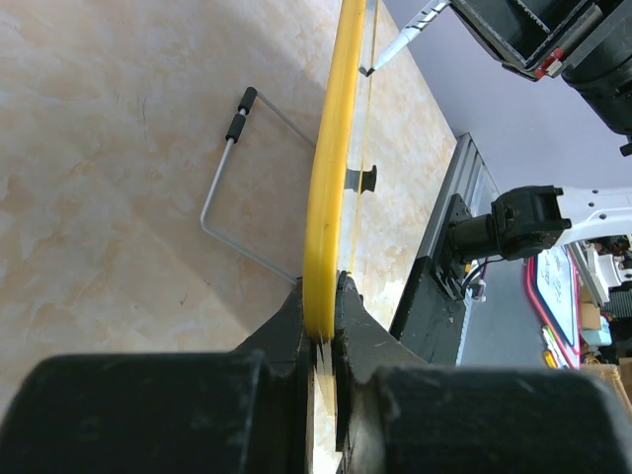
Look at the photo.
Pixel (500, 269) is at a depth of 0.740 meters.
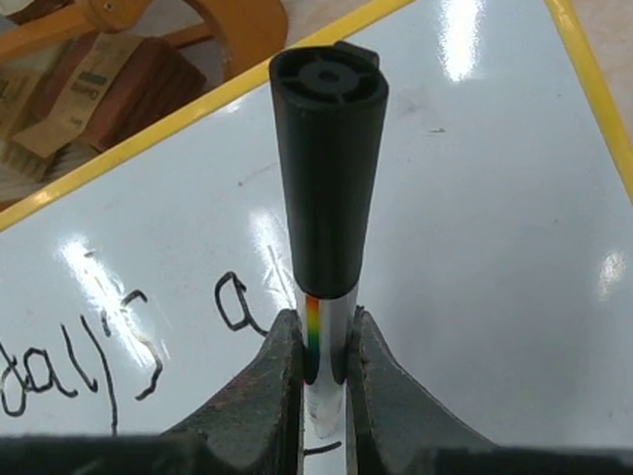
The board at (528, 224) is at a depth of 0.172 meters.
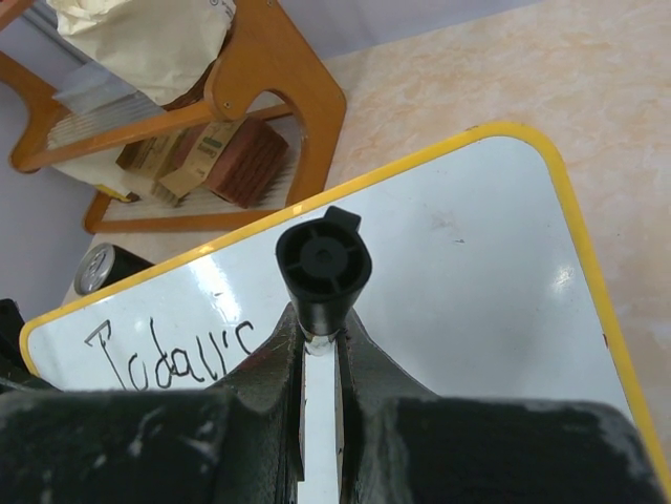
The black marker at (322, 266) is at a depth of 0.074 meters.
